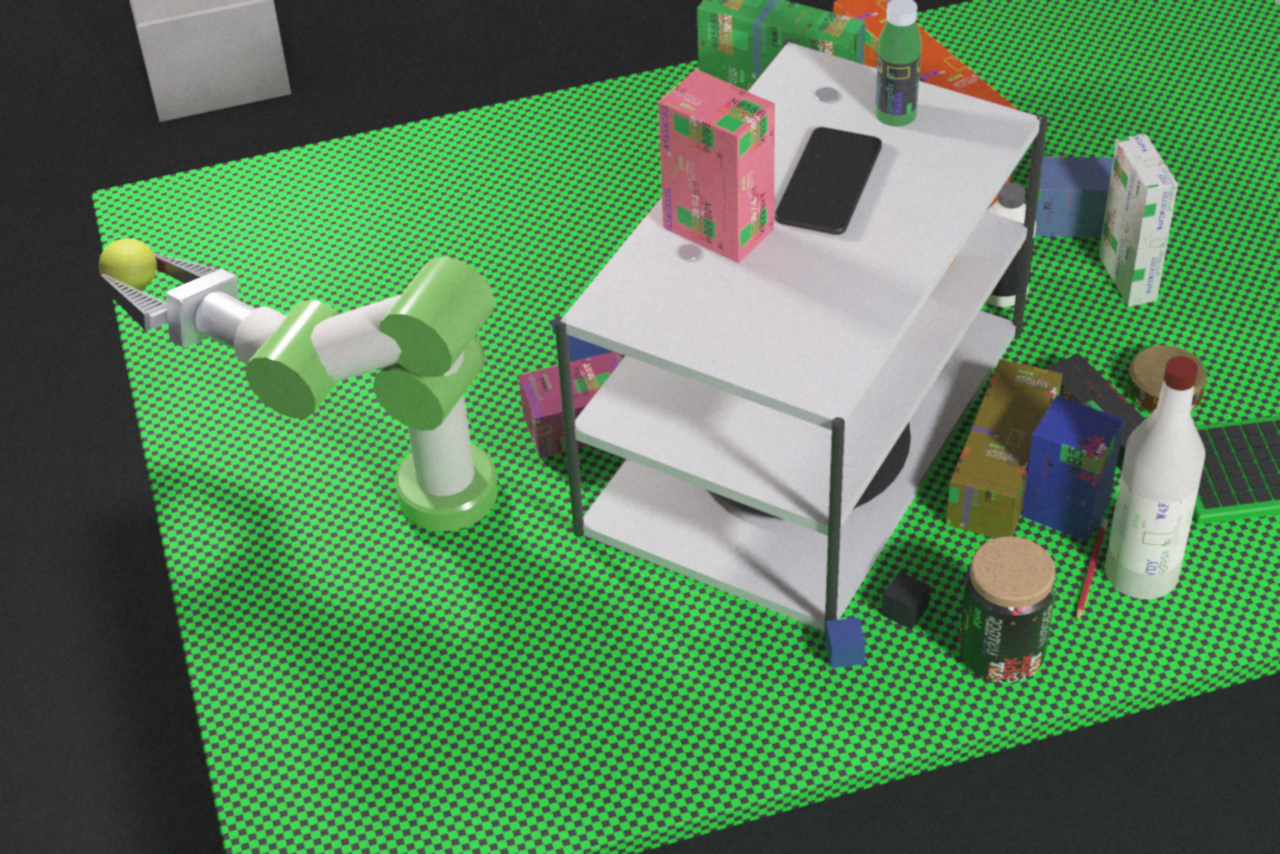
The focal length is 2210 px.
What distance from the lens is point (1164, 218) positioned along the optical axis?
2.493 meters

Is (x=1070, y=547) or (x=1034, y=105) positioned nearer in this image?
(x=1070, y=547)

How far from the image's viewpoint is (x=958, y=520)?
7.710 feet

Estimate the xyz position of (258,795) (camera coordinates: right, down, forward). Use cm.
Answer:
(-37.3, 36.0, 215.9)

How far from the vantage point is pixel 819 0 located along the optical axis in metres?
4.098

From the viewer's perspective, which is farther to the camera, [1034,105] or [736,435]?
[1034,105]

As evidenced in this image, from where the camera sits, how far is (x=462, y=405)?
2307 millimetres

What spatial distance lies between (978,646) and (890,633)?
0.110 m

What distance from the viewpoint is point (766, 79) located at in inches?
94.33

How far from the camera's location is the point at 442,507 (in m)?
2.362

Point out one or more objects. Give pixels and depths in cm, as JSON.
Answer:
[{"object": "coin", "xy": [826, 94], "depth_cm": 237.1}, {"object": "jar", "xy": [1007, 609], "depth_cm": 213.4}]

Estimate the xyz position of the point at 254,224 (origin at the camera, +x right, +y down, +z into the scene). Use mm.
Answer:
(-479, -252, 2745)

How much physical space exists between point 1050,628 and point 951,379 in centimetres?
35.4

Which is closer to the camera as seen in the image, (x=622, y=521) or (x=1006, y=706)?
(x=1006, y=706)

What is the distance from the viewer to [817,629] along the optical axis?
227.3 cm

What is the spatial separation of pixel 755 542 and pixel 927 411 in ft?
0.890

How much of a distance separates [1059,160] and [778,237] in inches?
22.99

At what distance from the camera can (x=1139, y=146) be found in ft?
8.218
